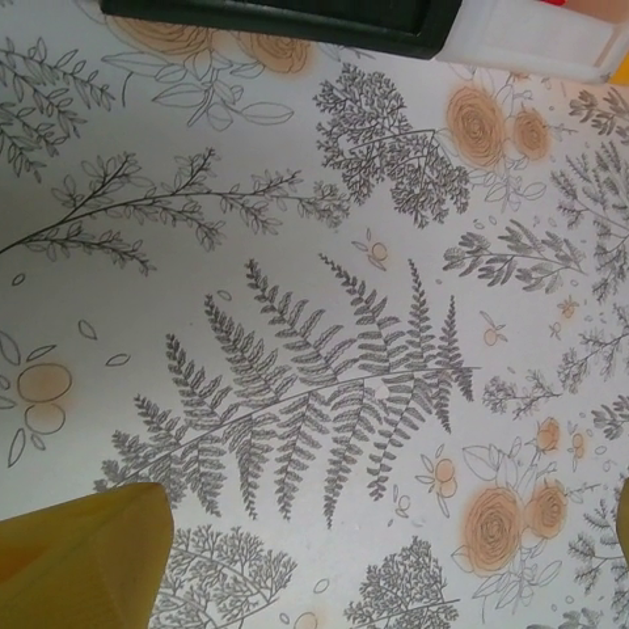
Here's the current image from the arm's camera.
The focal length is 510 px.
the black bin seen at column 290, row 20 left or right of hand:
Left
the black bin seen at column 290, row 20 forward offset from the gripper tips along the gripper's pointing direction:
11.6 cm
